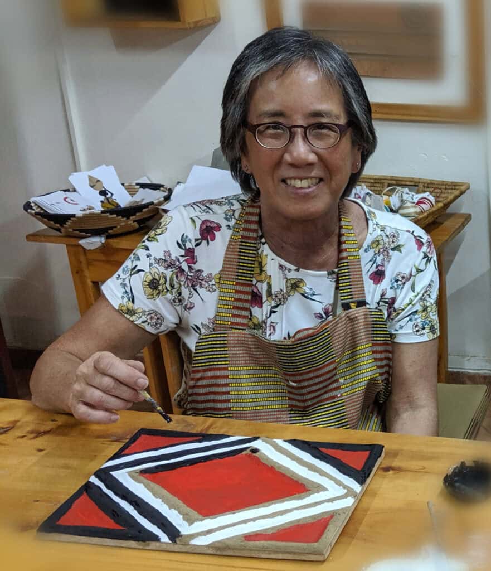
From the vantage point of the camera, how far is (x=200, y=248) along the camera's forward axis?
37.9 inches

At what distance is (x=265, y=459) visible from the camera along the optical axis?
0.57m

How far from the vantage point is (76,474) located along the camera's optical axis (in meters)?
0.60

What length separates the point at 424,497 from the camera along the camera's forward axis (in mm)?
396

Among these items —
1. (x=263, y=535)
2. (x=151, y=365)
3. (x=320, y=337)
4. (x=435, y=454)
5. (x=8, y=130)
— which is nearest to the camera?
(x=8, y=130)

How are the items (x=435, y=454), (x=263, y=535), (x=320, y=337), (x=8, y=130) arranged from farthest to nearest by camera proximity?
(x=320, y=337) → (x=435, y=454) → (x=263, y=535) → (x=8, y=130)

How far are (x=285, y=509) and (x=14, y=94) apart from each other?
346 millimetres

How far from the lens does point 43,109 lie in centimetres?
23

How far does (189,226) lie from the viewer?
0.97 metres

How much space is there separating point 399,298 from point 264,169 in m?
0.25

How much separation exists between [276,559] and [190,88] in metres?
0.31

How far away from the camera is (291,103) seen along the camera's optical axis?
81cm

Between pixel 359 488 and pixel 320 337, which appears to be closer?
pixel 359 488

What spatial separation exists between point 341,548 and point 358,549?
0.07 metres

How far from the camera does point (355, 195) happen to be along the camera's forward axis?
1.20 metres

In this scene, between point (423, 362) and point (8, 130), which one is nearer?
point (8, 130)

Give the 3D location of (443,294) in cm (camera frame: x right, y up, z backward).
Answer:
(41, -2, -157)

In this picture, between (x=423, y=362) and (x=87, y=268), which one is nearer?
(x=423, y=362)

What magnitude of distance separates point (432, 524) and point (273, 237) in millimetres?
747

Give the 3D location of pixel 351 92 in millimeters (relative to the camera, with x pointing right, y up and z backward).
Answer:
(117, 214, -833)

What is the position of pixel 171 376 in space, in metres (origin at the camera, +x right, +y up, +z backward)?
(-0.10, -0.13, -1.05)

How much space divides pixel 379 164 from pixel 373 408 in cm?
38

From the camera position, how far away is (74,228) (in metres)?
1.61
